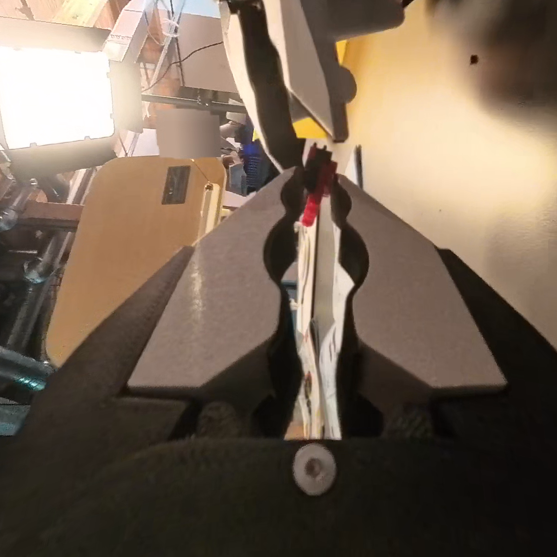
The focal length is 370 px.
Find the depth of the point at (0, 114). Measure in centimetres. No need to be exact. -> about 77 centimetres
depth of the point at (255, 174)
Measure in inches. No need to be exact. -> about 112 inches
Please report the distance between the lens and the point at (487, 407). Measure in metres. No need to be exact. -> about 0.06 metres
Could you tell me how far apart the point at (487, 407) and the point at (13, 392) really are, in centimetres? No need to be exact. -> about 403 centimetres
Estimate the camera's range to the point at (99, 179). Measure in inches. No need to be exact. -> about 26 inches
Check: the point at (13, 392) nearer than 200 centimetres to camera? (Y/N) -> N
